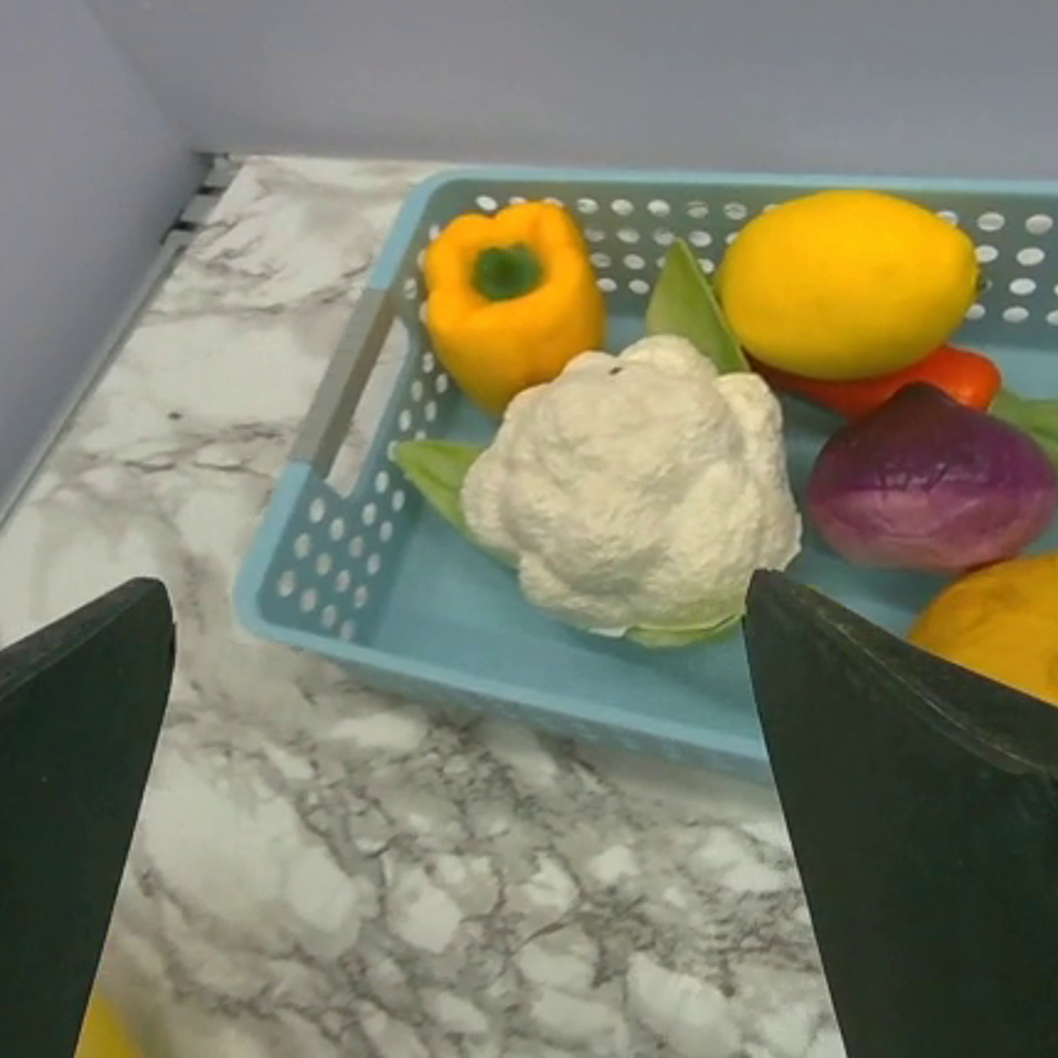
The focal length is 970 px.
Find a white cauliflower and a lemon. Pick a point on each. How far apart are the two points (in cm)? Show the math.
White cauliflower: at (632, 496), depth ≈ 31.2 cm
Lemon: at (847, 282), depth ≈ 30.9 cm
Difference in the image plane ≈ 9.7 cm
Depth difference = 31.2 − 30.9 = 0.3 cm
Straight-line distance = √(difference in the image plane² + depth difference²) = √(9.7² + 0.3²) = 9.7 cm
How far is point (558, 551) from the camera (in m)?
0.322
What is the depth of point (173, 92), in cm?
58.6
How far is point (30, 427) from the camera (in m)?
0.560
